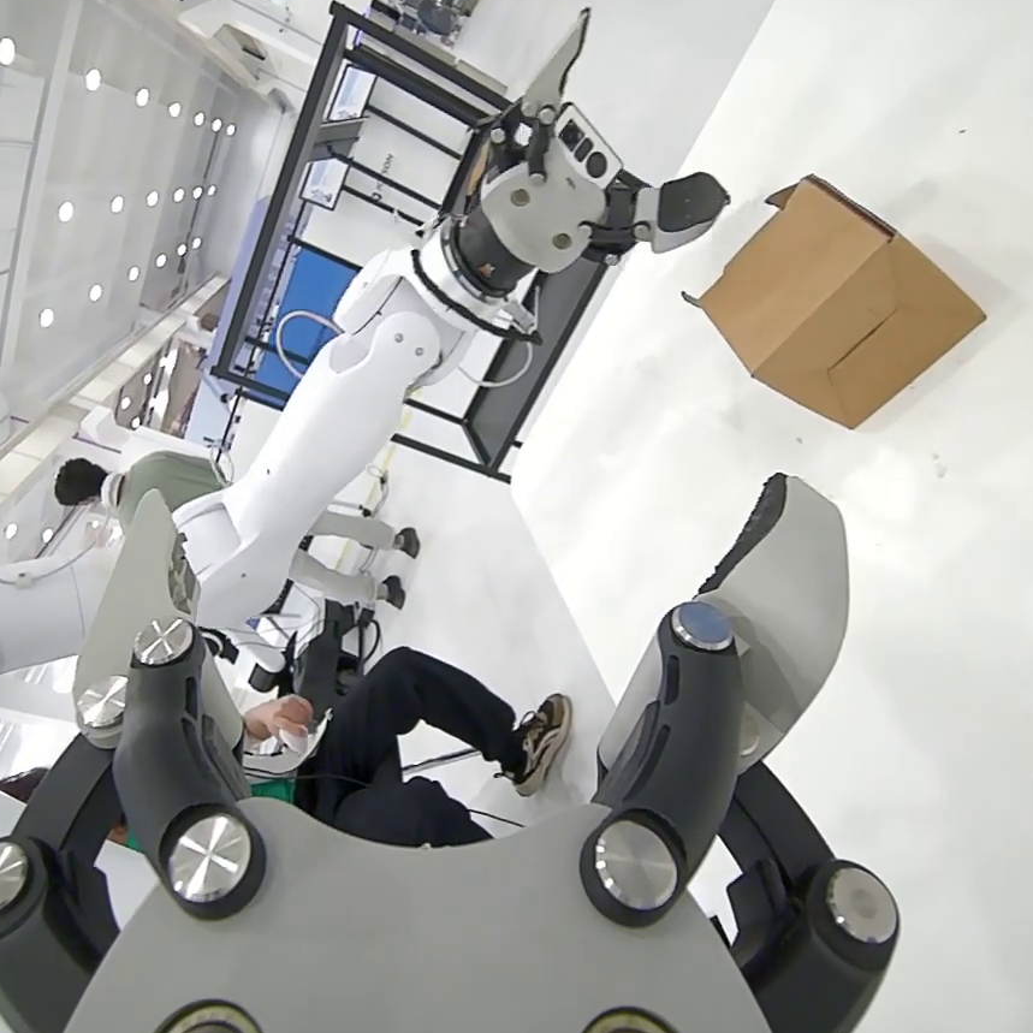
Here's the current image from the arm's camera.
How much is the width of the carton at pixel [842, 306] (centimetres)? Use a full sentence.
The physical width of the carton at pixel [842, 306] comes out to 11.6 cm.
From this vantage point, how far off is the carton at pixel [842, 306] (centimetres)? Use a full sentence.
The carton at pixel [842, 306] has a depth from the camera of 26.8 cm.
